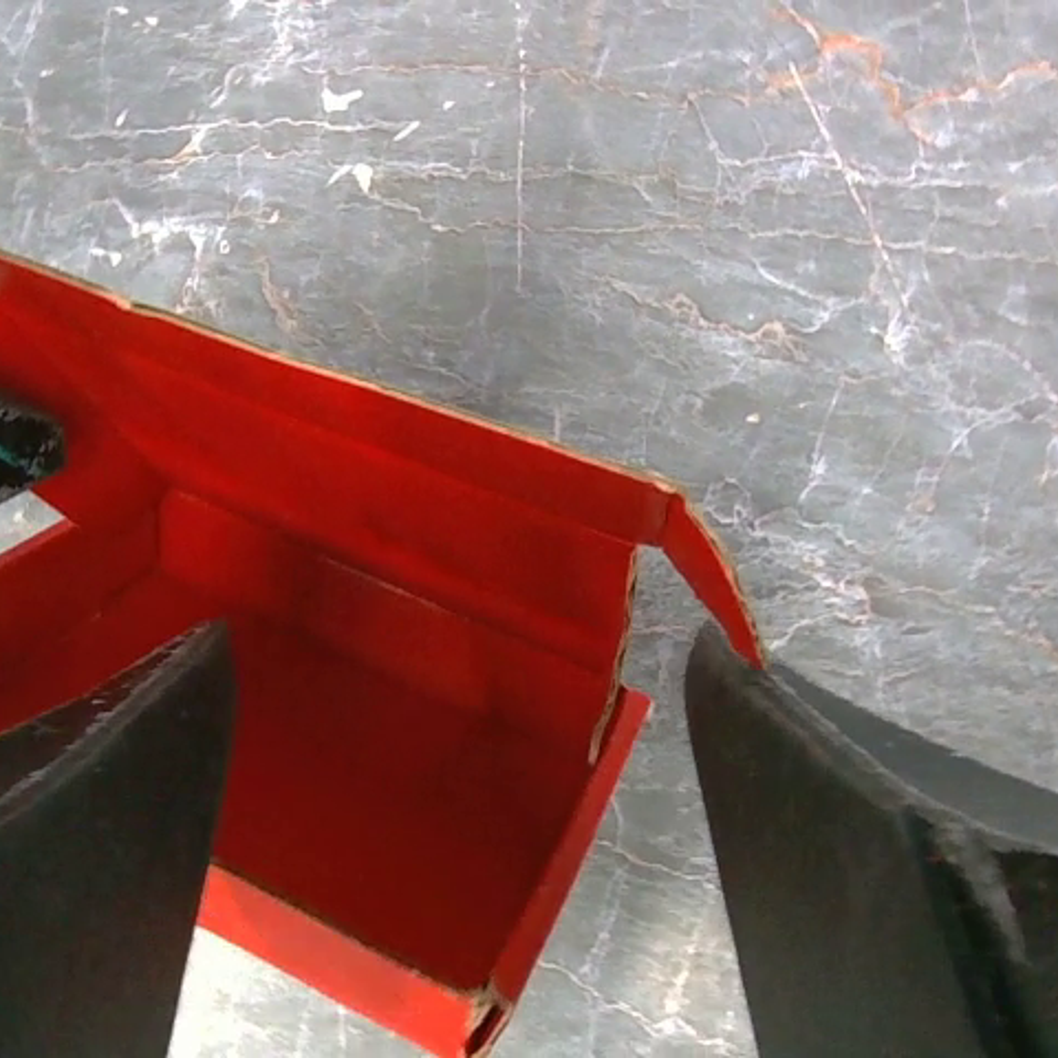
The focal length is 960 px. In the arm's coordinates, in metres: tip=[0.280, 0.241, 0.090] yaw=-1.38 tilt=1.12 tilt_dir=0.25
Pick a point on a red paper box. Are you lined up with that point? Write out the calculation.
Red paper box: at (406, 545)
Spot straight below the gripper: (495, 669)
Error right in the image ≈ -0.014 m
Error up in the image ≈ 0.022 m
Image right, in the arm's axes = (cos(yaw), sin(yaw)) = (cos(-1.38), sin(-1.38)) = (0.190, -0.982)
Image up, in the arm's axes = (-sin(yaw), cos(yaw)) = (0.982, 0.190)
Move = error right × image right + error up × image up = -0.014 × (0.190, -0.982) + 0.022 × (0.982, 0.190) = (0.019, 0.018) m
Goal = tip + move = (0.280, 0.241) + (0.019, 0.018) = (0.299, 0.259) m
Length of the move = √(0.019² + 0.018²) = 0.026 m
Lined up (within 0.02 m)? 0.026 ≥ 0.02, so no
